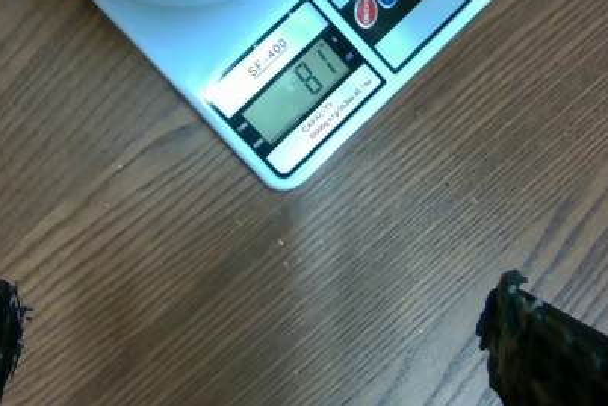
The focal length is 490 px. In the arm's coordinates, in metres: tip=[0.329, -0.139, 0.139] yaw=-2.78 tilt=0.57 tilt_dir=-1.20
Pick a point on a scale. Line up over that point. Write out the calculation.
Scale: pixel (289, 46)
Going straight down, the gripper lands at: (258, 240)
Error right in the picture: about 0.013 m
Error up in the picture: about 0.090 m
Picture right, in the arm's axes = (cos(yaw), sin(yaw)) = (cos(-2.78), sin(-2.78)) = (-0.935, -0.354)
Picture up, in the arm's axes = (-sin(yaw), cos(yaw)) = (0.354, -0.935)
Move = error right * picture right + error up * picture up = 0.013 * (-0.935, -0.354) + 0.090 * (0.354, -0.935) = (0.020, -0.089) m
New position = tip + move = (0.329, -0.139) + (0.020, -0.089) = (0.349, -0.228) m
Distance to move = sqrt(0.020^2 + (-0.089)^2) = 0.091 m
Lined up already (within 0.02 m)? 0.091 >= 0.02, so no
